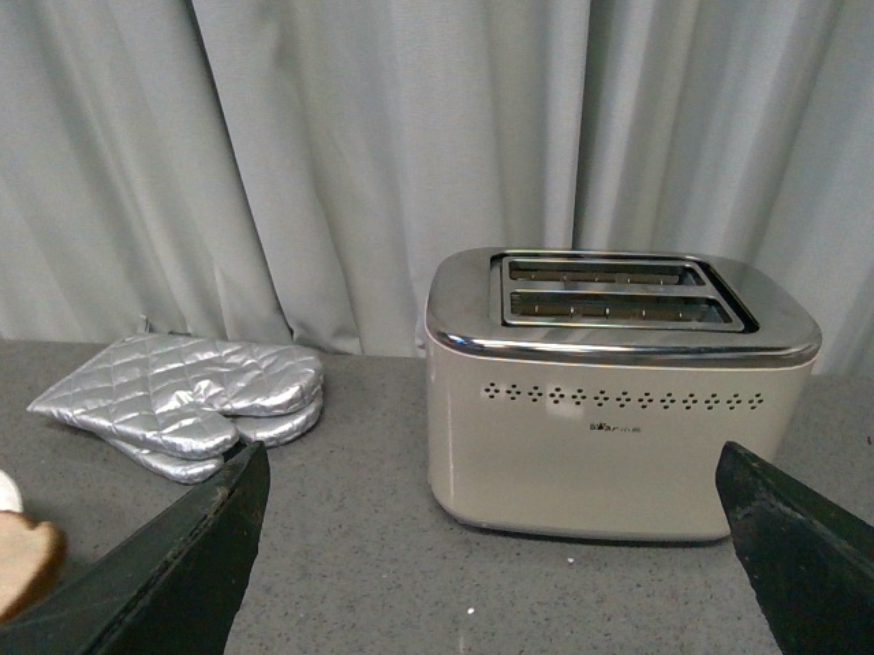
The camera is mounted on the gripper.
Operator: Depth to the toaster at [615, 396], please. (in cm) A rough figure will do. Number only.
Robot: 33
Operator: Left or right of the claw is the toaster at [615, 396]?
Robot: right
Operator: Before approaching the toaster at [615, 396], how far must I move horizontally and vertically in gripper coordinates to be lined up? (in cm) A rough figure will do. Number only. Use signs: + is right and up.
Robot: (10, -13)
